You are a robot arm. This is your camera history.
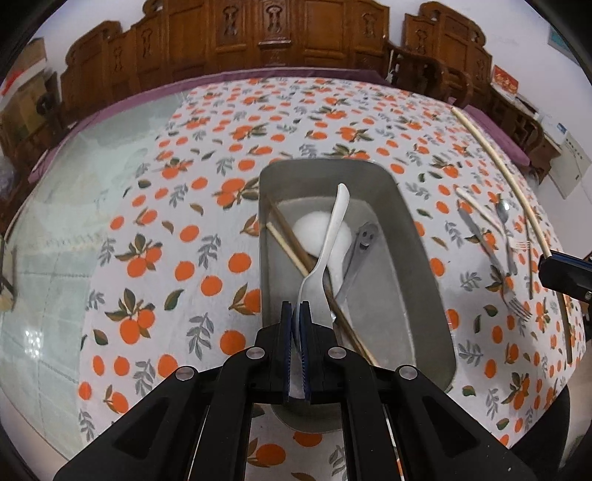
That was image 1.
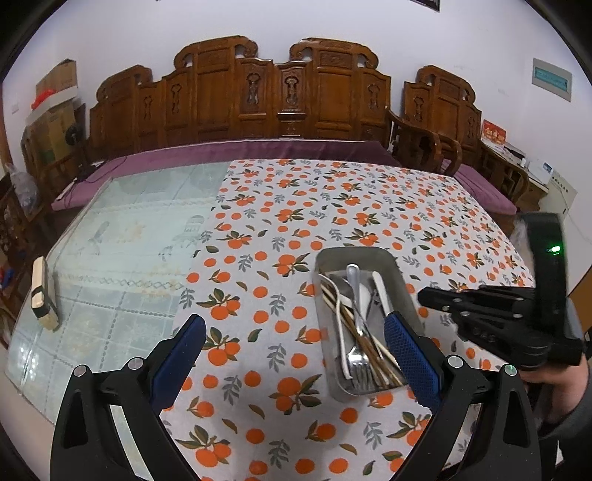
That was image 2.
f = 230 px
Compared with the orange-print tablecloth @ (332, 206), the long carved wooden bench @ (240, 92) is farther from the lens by 54.1 centimetres.
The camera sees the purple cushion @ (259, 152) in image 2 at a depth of 101.7 centimetres.
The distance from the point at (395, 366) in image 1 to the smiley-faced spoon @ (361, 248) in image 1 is 10.8 centimetres.
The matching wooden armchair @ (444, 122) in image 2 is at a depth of 111.2 centimetres.
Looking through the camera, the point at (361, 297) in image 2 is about 30.7 centimetres away.
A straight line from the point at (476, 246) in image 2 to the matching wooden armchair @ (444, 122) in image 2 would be 123.3 centimetres long.
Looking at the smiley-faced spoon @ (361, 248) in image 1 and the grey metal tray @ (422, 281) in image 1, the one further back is the smiley-faced spoon.
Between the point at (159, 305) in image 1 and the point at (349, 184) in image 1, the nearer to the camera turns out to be the point at (159, 305) in image 1.
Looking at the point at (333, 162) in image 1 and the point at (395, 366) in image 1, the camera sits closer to the point at (395, 366) in image 1.
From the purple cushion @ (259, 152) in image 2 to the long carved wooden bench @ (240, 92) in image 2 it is 44.8 centimetres.
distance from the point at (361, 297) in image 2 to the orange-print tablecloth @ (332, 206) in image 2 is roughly 25.5 centimetres
